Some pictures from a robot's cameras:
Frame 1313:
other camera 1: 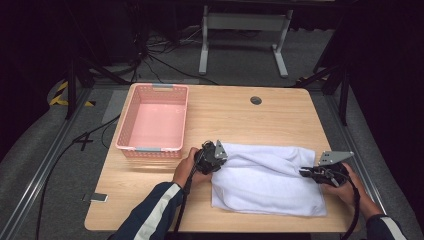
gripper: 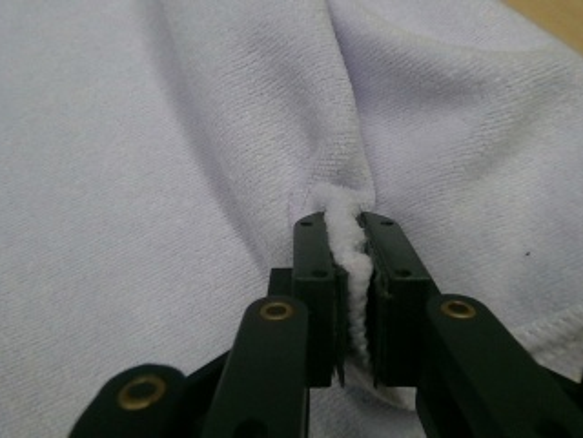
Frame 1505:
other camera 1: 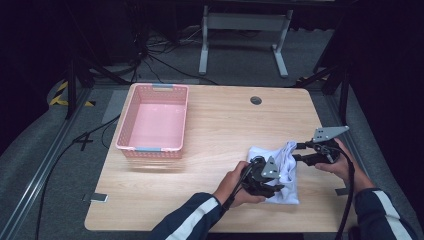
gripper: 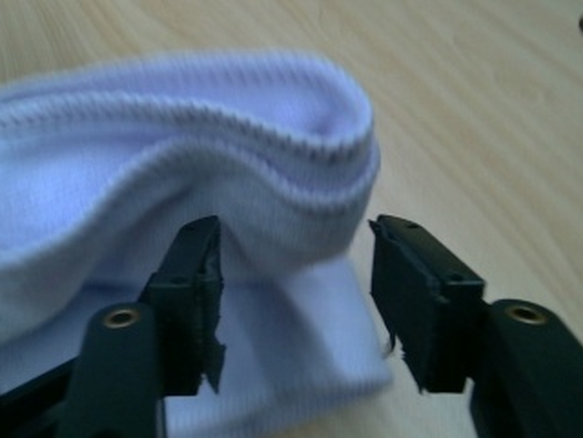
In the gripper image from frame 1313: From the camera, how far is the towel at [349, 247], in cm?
The depth is 9.3 cm.
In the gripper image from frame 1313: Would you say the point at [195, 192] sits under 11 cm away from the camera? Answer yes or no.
no
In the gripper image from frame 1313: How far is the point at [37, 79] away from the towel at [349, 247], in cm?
I get 15.5 cm.
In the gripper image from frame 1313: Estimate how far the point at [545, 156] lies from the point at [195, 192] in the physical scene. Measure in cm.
approx 11.9 cm
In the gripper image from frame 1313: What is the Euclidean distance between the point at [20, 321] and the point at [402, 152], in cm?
Just about 13.7 cm.
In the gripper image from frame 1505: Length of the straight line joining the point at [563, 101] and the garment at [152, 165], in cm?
Estimated: 25.3 cm.
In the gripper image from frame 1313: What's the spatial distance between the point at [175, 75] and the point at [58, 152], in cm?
5.5 cm or so.
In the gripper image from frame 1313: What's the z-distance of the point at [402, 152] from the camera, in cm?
I'd estimate 13.1 cm.
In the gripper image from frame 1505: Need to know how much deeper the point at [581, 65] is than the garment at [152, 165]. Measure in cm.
Something like 17.1 cm.
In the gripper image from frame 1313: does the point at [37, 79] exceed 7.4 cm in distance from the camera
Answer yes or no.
yes
